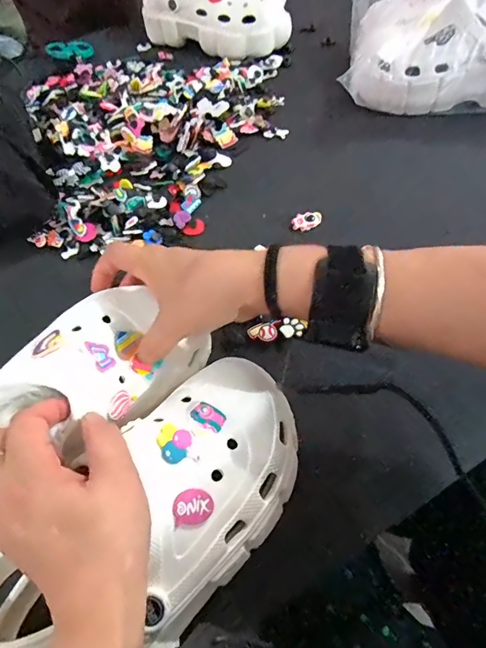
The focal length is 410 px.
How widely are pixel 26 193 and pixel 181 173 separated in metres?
0.20

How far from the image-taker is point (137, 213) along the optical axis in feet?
1.62

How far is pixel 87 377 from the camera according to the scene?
10.79 inches

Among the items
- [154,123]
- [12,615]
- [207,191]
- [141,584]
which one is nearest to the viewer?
[141,584]

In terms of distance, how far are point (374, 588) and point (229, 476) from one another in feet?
1.01

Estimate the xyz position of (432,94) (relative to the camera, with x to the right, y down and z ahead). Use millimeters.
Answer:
(258, -313, 557)

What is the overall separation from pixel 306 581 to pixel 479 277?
39.0cm

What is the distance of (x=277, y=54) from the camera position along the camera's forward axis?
0.68 m

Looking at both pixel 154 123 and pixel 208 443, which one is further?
pixel 154 123

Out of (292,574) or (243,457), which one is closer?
(243,457)

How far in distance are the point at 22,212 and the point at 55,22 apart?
687mm

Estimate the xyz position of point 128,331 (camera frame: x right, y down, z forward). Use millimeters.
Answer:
(-89, 6, 318)

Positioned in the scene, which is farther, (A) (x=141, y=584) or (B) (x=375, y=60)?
(B) (x=375, y=60)

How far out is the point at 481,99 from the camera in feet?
1.81

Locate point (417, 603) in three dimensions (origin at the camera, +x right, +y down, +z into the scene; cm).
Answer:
(18.6, 29.6, 43.3)

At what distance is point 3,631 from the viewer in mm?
234

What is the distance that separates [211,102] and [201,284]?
0.41 m

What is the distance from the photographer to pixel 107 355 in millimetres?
298

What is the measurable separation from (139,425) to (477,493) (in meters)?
0.42

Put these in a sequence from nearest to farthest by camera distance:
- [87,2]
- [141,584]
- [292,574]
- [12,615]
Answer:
[141,584]
[12,615]
[292,574]
[87,2]

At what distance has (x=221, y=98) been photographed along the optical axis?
587 mm

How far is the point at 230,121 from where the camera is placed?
0.58 meters

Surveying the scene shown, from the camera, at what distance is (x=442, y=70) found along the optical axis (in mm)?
531
